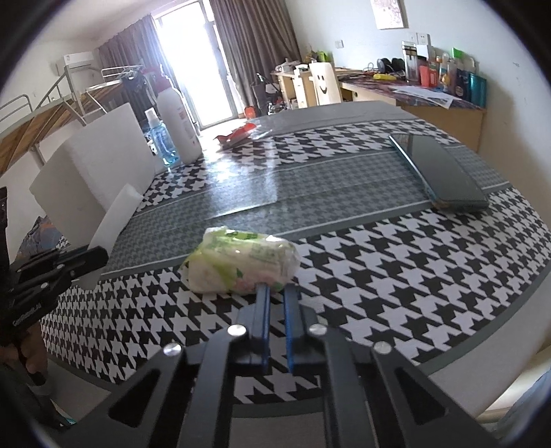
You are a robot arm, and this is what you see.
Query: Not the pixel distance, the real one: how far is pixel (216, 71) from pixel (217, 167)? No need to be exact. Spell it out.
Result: One hundred forty-seven inches
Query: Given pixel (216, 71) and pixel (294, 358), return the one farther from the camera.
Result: Pixel (216, 71)
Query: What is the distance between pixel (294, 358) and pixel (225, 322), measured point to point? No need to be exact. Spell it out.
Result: Three inches
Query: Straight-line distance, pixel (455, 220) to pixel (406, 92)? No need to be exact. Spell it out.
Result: Twenty-five inches
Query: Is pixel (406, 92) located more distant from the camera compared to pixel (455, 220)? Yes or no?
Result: Yes
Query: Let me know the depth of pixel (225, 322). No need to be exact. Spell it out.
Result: Five inches
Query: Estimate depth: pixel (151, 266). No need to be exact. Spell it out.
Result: Seven inches
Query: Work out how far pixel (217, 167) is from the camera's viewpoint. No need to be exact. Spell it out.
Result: Twelve inches
